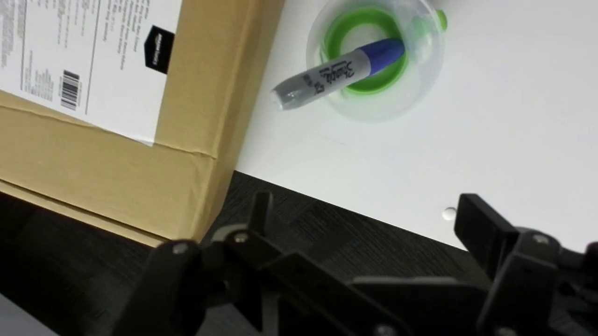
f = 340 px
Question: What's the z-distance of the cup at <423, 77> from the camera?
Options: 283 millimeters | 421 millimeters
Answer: 283 millimeters

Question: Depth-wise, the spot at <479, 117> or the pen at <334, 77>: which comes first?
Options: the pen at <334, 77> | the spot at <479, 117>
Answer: the pen at <334, 77>

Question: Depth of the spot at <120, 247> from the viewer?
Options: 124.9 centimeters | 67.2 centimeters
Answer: 124.9 centimeters

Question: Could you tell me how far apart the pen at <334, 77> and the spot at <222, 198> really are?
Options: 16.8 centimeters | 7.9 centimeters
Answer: 16.8 centimeters

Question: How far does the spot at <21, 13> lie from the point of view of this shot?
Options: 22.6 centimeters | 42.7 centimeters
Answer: 22.6 centimeters

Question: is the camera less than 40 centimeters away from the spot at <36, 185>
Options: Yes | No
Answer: Yes

